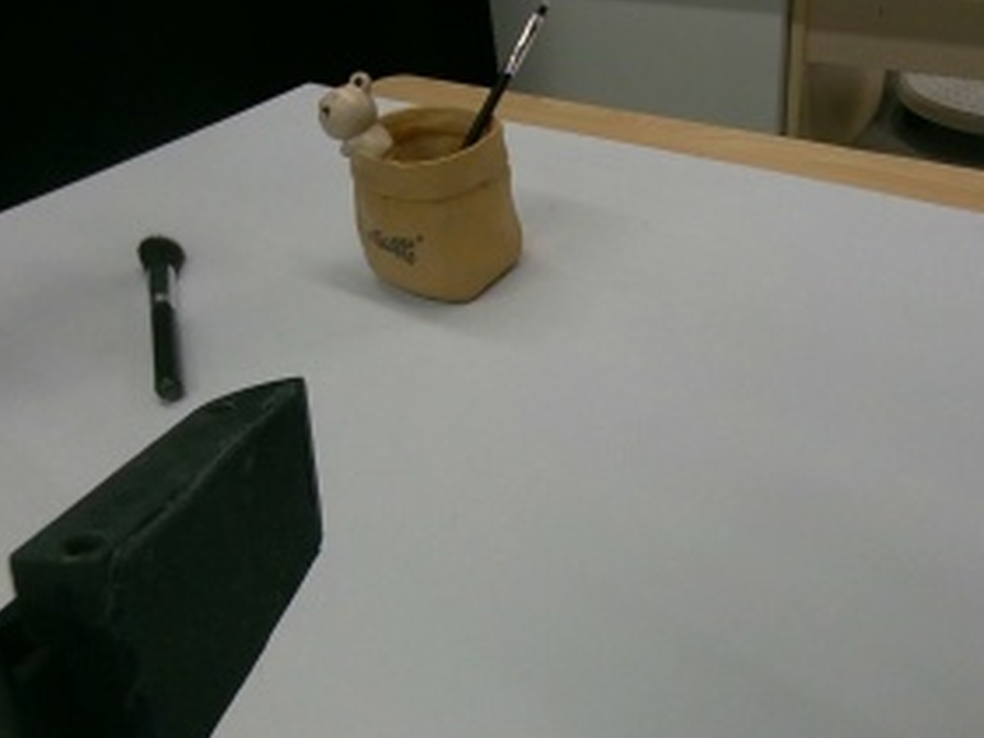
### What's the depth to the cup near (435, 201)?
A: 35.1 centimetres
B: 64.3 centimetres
A

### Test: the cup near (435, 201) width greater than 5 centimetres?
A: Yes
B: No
A

